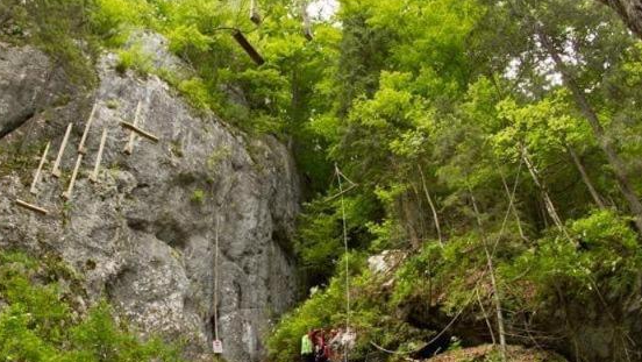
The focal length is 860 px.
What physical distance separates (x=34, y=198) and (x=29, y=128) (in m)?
2.92

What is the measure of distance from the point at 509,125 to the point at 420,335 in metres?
4.87

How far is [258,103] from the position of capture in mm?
29792

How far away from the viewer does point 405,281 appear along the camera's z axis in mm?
18985

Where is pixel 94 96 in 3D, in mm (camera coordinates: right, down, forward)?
(-6284, -2357, 23464)

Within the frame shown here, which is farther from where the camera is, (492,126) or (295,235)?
(295,235)

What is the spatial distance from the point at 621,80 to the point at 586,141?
1.53 metres

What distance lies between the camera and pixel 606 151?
56.5 ft

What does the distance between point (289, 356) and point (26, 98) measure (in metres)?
9.81

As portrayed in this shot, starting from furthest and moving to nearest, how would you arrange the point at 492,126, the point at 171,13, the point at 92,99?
the point at 171,13, the point at 92,99, the point at 492,126

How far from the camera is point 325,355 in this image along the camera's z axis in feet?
62.3

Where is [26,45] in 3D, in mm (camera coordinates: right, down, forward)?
(-8130, -3723, 23198)

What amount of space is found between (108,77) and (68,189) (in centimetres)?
456

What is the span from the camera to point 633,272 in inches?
650

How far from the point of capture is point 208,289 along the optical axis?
2277 cm

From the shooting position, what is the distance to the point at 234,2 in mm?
27598

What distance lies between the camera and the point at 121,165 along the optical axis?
74.3 ft

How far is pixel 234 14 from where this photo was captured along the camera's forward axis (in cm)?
2705

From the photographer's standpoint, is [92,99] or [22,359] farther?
[92,99]

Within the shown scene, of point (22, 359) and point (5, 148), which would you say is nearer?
point (22, 359)

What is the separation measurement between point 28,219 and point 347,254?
7620 millimetres

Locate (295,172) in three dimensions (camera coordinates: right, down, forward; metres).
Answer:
(-0.87, -0.26, 28.92)

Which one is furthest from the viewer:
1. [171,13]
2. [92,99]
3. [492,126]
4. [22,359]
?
[171,13]
